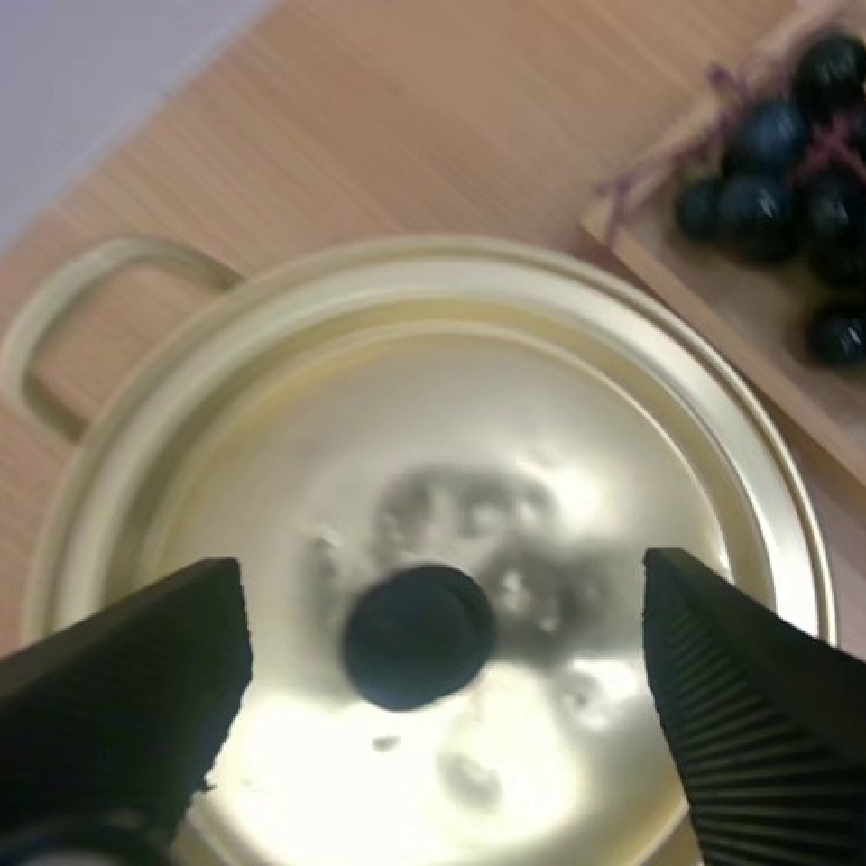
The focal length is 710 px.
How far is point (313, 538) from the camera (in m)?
0.15
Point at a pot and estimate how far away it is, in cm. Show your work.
Location: (473, 405)
Edge pixels: (36, 551), (823, 551)
Size in pixels = 823 - 36 = 787 px
Real size ≈ 16.7 cm
Distance from the camera = focal length · real size / size in pixels = 710 · 16.7 / 787 = 15.1 cm
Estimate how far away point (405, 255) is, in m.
0.16
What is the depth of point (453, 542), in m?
0.15
